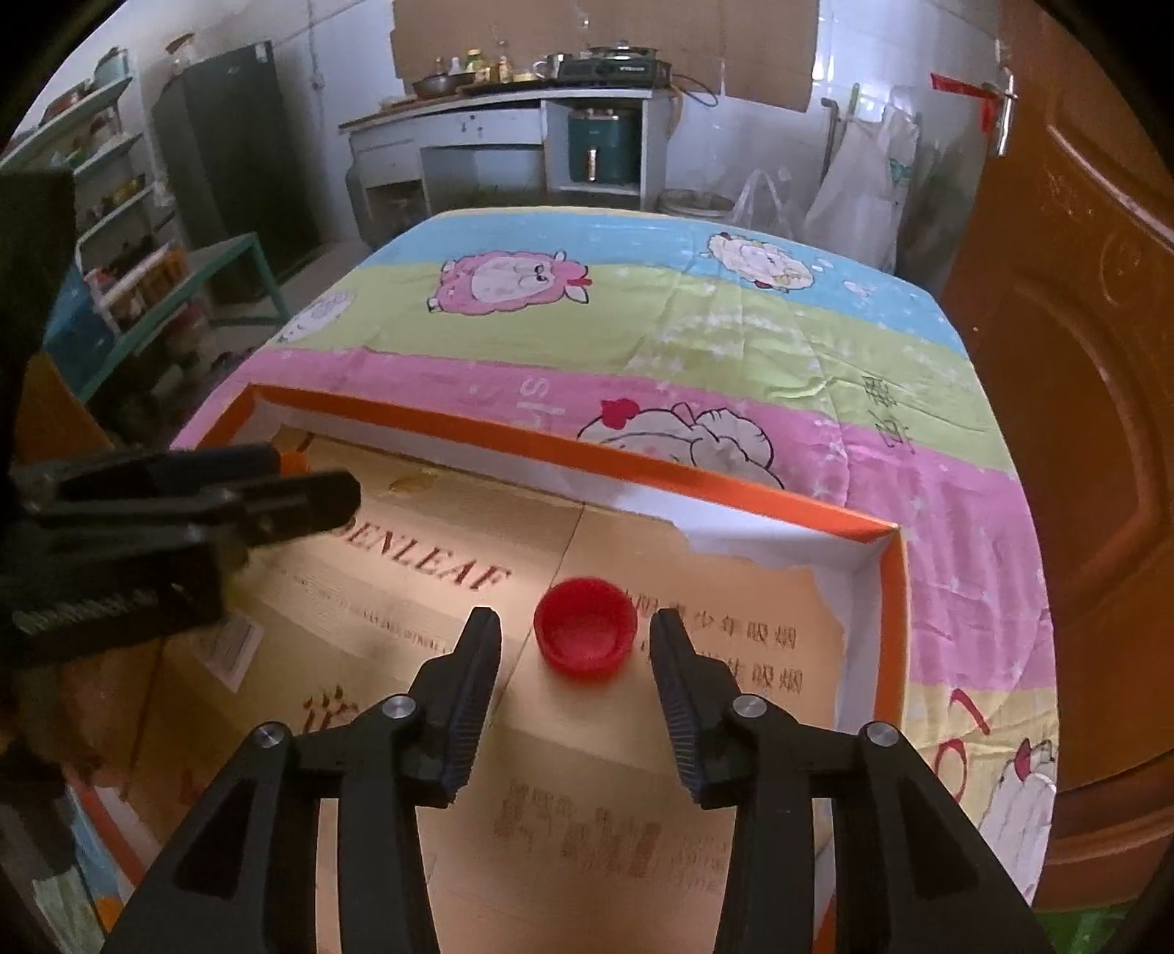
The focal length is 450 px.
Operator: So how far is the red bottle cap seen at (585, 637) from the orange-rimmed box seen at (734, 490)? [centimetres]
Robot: The straight-line distance between the red bottle cap seen at (585, 637) and the orange-rimmed box seen at (734, 490) is 6.6 centimetres.
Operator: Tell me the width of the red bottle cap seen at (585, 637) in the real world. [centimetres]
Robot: The physical width of the red bottle cap seen at (585, 637) comes out to 3.0 centimetres.
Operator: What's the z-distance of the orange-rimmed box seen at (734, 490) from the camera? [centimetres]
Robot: The orange-rimmed box seen at (734, 490) is at a depth of 13.9 centimetres.
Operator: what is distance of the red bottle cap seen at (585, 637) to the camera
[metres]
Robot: The camera is separated from the red bottle cap seen at (585, 637) by 0.136 metres.
